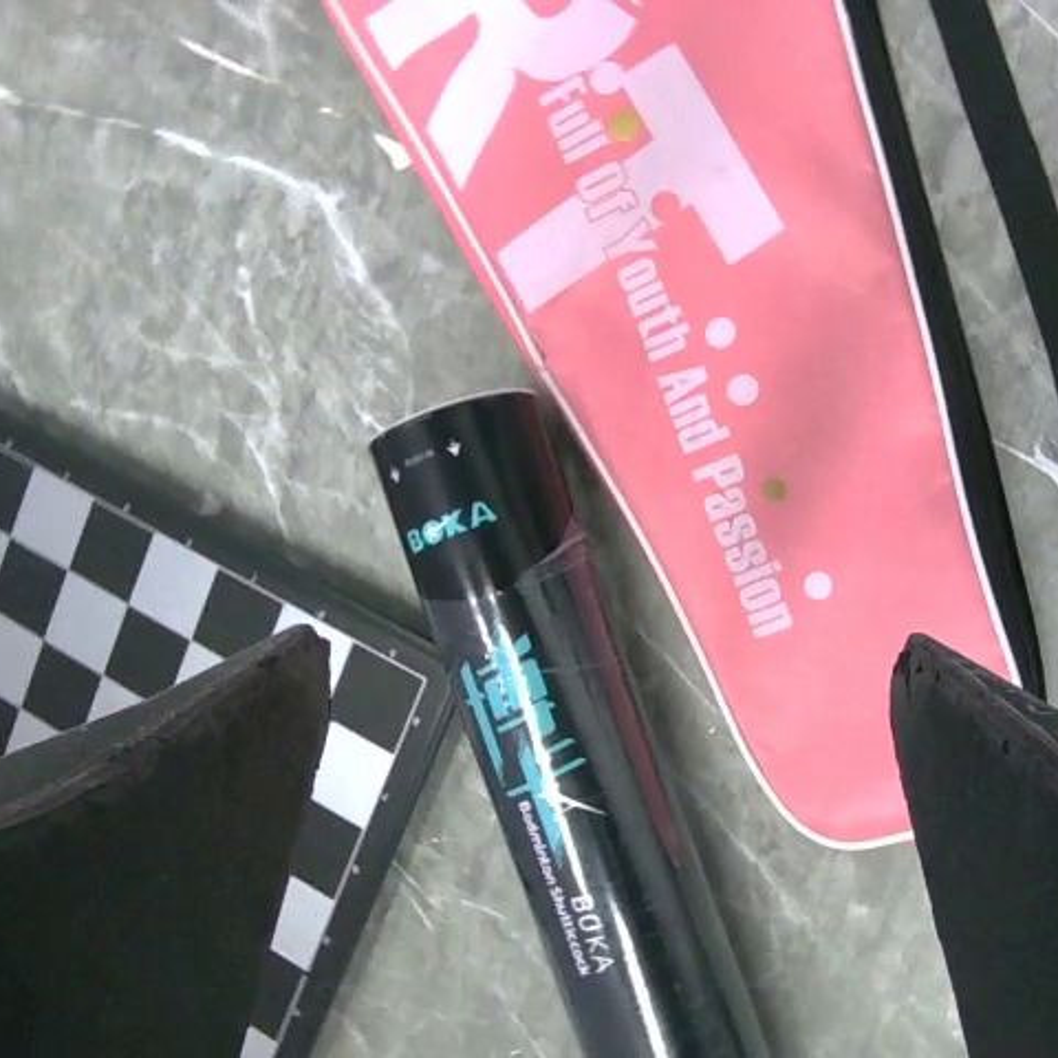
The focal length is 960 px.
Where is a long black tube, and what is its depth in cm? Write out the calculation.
Position in the image: (492, 538)
Opposite edges: (483, 773), (641, 717)
Size in pixels = √((641 − 483)² + (773 − 717)²) = 168 px
Actual size ≈ 5.9 cm
Distance from the camera = focal length × actual size / size in pixels = 960 × 5.9 / 168 = 33.7 cm
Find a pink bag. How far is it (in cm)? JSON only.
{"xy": [642, 142], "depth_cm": 35.8}
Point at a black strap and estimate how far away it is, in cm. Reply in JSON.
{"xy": [992, 87], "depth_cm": 34.3}
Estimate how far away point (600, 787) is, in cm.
33.0
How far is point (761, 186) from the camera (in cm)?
35.0
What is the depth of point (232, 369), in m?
0.425
